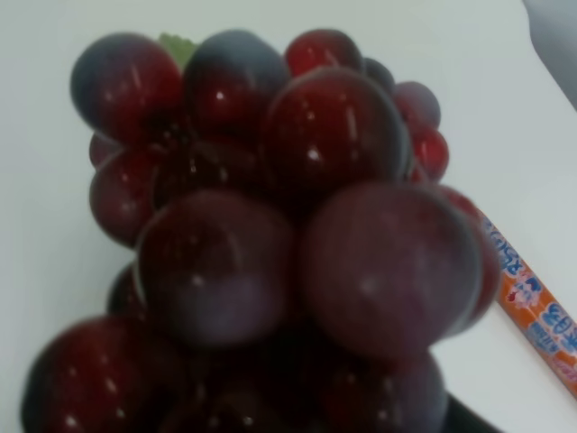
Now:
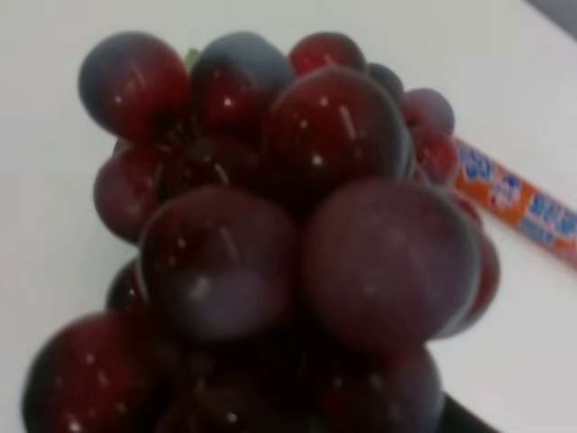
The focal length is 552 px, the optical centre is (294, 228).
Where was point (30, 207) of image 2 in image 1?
[71, 164]
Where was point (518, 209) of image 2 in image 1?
[533, 313]
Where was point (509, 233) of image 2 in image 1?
[515, 332]
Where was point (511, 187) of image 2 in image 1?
[532, 290]
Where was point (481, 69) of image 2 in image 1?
[525, 172]
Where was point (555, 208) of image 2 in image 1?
[566, 323]
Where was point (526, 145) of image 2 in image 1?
[548, 255]
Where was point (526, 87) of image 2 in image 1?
[560, 202]
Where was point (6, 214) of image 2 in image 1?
[46, 164]
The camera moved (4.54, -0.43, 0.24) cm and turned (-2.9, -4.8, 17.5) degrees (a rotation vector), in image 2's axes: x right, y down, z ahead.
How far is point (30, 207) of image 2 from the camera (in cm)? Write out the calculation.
Same point in image 1: (71, 164)
Lens distortion: small
Corrected for the turn = (71, 164) rotated by (2.9, 4.8, -17.5) degrees = (109, 200)
Disparity in x = 109 - 30 = 79 px
Pixels from centre = 109 - 294 = -185 px
Depth = (focal length * move right - pixels from centre * move ahead) / disparity = (552 * 4.54 - (-185) * 0.24) / 79 = (2506.08 - (-44.4)) / 79 = 2550.48 / 79 = 32.3 cm
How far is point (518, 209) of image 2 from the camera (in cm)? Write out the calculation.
Same point in image 1: (533, 313)
Lens distortion: small
Corrected for the turn = (533, 313) rotated by (2.9, 4.8, -17.5) degrees = (600, 202)
Disparity in x = 600 - 518 = 82 px
Pixels from centre = 600 - 294 = 306 px
Depth = (focal length * move right - pixels from centre * move ahead) / disparity = (552 * 4.54 - 306 * 0.24) / 82 = (2506.08 - 73.44) / 82 = 2432.64 / 82 = 29.7 cm
